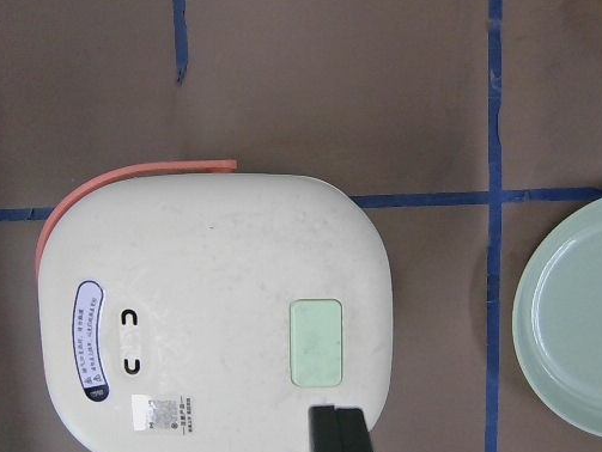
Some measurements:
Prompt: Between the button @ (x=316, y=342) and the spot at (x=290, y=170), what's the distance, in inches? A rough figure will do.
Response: 8 inches

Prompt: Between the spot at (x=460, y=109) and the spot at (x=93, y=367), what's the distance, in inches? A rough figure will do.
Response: 12 inches

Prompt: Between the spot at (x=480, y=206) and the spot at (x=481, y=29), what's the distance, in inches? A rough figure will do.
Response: 5 inches

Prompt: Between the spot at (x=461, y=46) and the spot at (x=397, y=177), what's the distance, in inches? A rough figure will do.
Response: 4 inches

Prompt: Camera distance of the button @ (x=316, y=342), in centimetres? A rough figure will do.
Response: 27 centimetres

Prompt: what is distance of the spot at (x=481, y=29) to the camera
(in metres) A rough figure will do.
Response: 0.42 metres

